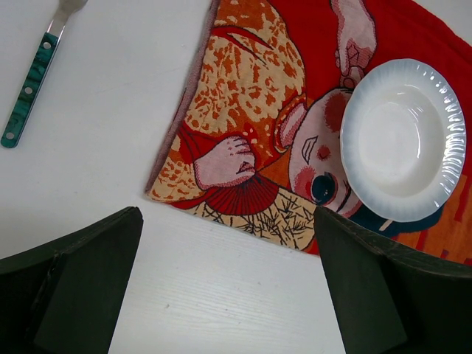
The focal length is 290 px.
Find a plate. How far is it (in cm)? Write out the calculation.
Location: (402, 140)
Opposite edges: (403, 59), (403, 222)
Apparent span = 222 - 59 = 163 px
Physical span ≈ 20.6 cm
Depth = focal length * physical span / apparent span = 290 * 20.6 / 163 = 36.7 cm
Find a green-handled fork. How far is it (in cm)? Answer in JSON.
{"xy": [33, 77], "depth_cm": 26.9}
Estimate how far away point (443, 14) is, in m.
0.427
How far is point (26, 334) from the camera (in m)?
0.072
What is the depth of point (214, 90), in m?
0.318
